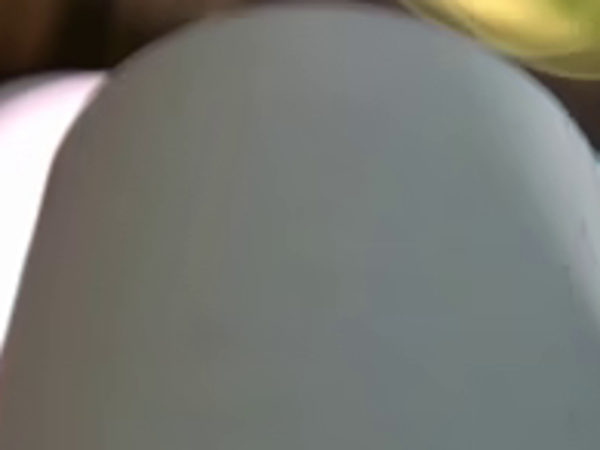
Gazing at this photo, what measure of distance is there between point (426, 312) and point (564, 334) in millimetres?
15

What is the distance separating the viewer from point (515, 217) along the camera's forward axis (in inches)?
3.59

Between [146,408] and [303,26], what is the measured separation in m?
0.042

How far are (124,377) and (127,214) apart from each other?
0.057 ft

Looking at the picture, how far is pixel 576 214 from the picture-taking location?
0.100m

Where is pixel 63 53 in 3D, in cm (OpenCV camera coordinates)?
(-7.3, -5.2, 30.9)

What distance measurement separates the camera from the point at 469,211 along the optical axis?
0.290ft

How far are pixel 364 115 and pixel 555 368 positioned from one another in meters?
0.028

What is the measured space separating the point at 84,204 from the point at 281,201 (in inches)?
0.85

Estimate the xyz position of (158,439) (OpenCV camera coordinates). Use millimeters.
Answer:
(-11, 16, 75)

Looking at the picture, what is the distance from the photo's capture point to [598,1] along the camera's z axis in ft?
1.352

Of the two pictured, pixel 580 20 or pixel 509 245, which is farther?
pixel 580 20

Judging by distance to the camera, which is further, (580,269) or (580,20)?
(580,20)

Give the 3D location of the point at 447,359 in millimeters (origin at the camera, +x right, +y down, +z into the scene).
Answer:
(12, 11, 79)

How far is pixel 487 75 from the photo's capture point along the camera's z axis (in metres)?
0.100

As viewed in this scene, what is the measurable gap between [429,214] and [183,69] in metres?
0.030

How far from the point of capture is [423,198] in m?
0.087

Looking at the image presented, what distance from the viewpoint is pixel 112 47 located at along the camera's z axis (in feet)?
1.039

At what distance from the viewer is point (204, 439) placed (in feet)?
0.242

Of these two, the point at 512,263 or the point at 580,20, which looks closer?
the point at 512,263

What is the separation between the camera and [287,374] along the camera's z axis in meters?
0.076
